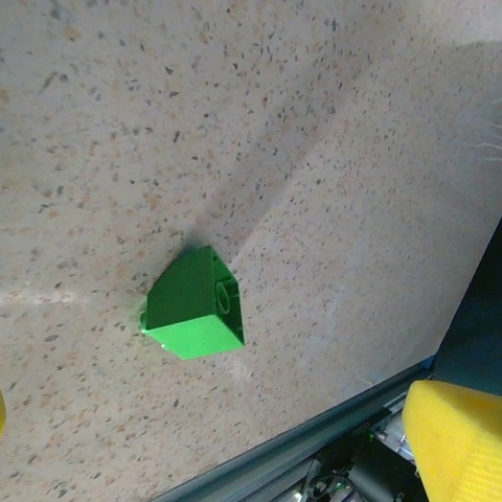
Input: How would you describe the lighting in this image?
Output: The scene is adequately lit, with soft shadows falling across the speckled surface.
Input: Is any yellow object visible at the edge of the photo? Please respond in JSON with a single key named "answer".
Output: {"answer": "yes"}
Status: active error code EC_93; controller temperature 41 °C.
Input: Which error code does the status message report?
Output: EC_93
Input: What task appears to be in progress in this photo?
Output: The gripper appears to be approaching a green toy brick, possibly to pick it up.
Input: How far is the stray green brick at 197,304 from my fingertips (cm)?
Output: About 5.7 centimetres straight-line.
